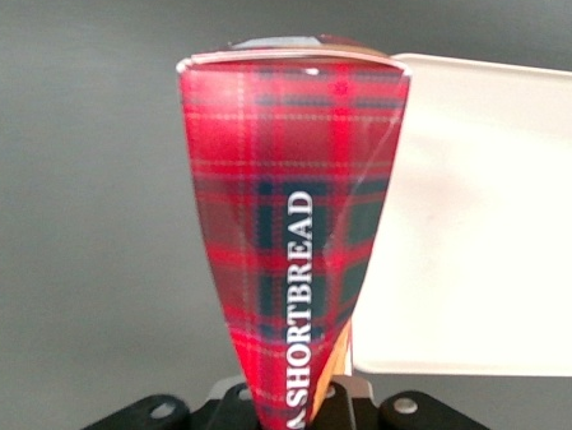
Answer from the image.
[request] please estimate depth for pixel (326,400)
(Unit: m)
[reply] 0.115 m.
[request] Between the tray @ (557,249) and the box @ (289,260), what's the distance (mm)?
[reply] 396 mm.
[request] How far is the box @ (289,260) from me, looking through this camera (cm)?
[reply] 9.9 cm.
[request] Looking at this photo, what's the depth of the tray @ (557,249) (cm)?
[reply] 41.5 cm.
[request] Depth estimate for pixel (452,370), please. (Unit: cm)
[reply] 44.0 cm.
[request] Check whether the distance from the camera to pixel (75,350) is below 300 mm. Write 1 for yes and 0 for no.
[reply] 0
